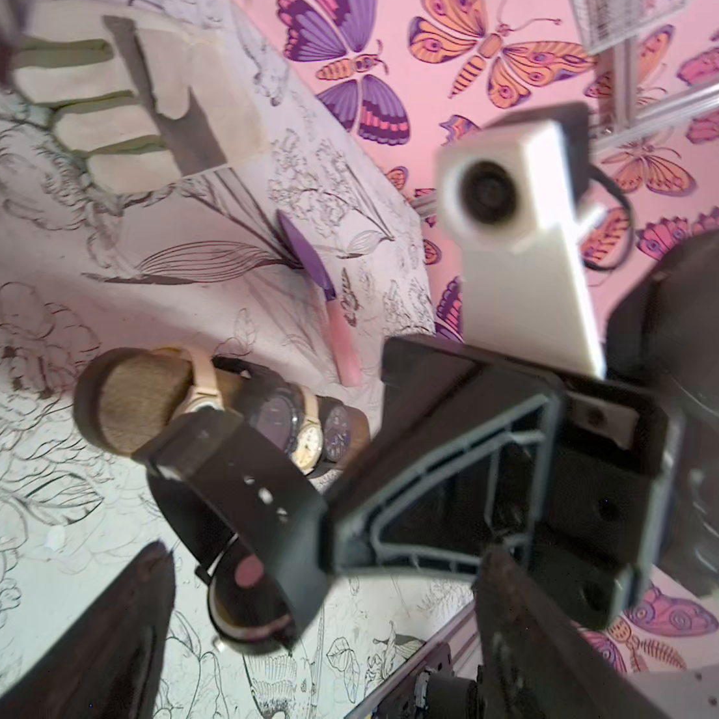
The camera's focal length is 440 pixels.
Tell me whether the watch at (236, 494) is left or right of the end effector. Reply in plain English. I'd say left.
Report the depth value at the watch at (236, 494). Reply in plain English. Estimated at 10.3 cm.
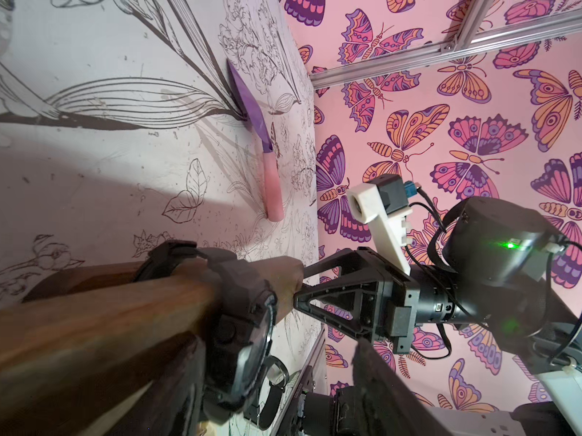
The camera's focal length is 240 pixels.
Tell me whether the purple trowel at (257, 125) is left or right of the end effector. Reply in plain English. I'd say left.
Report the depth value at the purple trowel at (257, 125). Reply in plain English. Estimated at 30.4 cm.
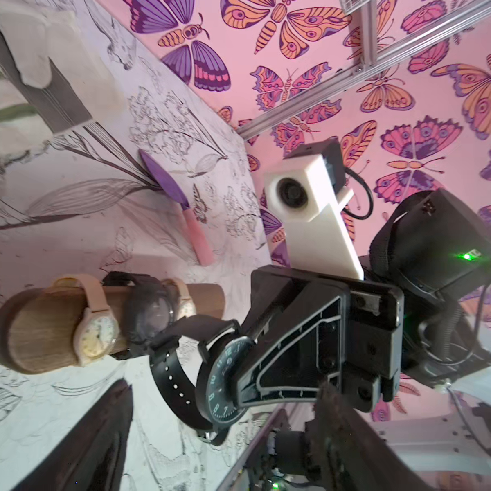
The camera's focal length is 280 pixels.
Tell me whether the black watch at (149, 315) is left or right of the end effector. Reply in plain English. I'd say left.
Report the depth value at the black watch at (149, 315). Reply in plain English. Estimated at 22.8 cm.
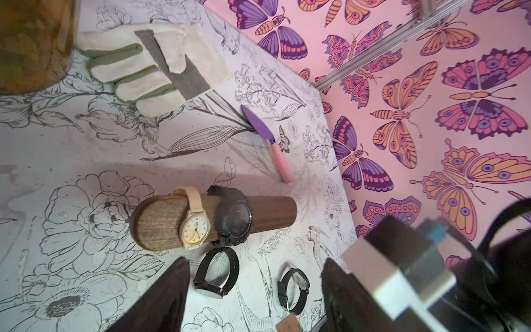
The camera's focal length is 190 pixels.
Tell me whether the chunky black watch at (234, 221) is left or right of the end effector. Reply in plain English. I'd say left.
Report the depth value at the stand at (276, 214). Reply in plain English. Estimated at 29.8 cm.
